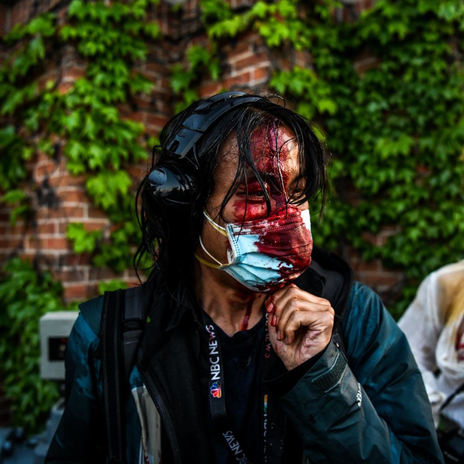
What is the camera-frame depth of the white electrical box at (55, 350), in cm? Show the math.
Opposite edges: (59, 311), (45, 379)
Real span across the line of sight ≈ 35.7 cm
Span in pixels = sqrt((59 - 45)^2 + (379 - 311)^2) = 69 px
Focal length ≈ 420 px
Distance = focal length * real span / span in pixels = 420 * 35.7 / 69 = 217.3 cm
